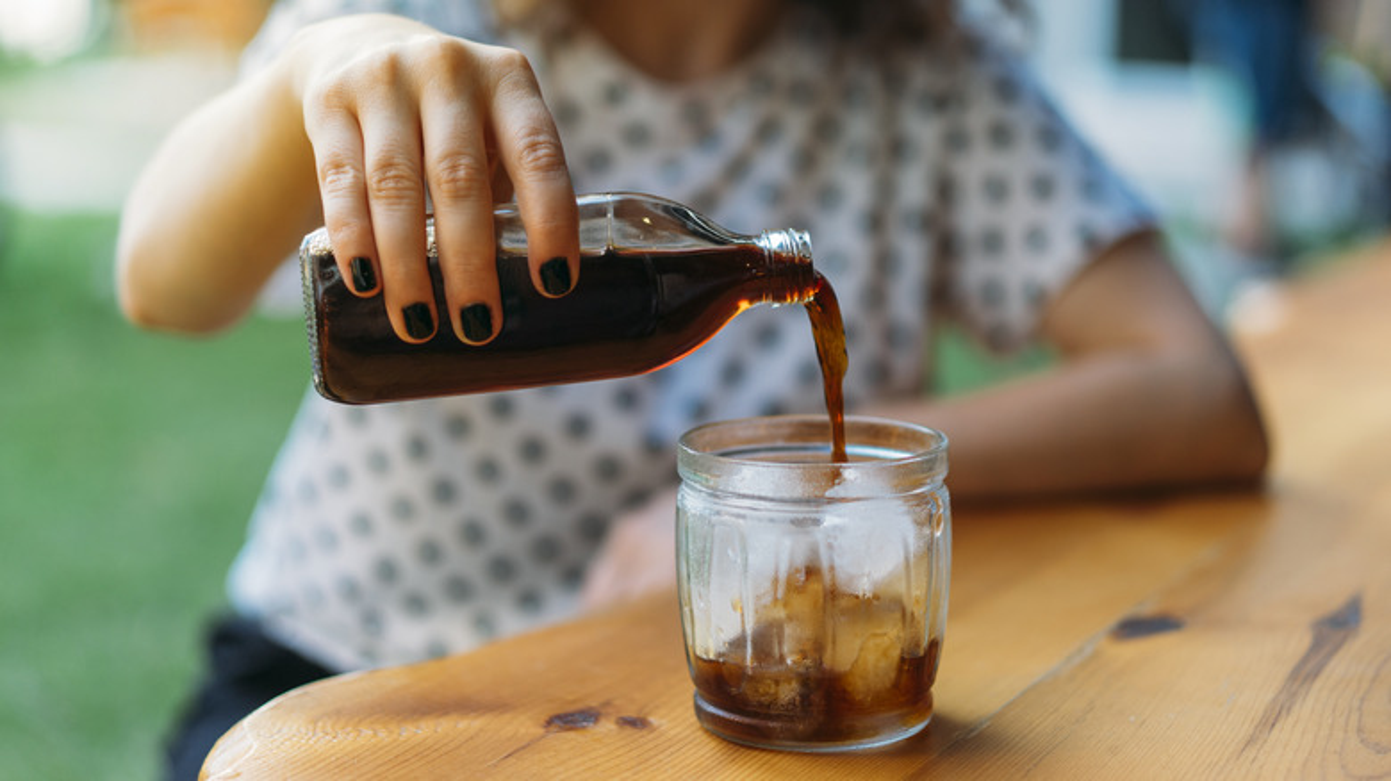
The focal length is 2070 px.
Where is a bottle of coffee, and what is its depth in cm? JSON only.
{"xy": [573, 332], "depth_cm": 65.5}
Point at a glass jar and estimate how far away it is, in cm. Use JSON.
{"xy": [812, 580], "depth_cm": 64.8}
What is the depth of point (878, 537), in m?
0.658
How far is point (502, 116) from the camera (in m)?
0.649
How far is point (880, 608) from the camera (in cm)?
65.4
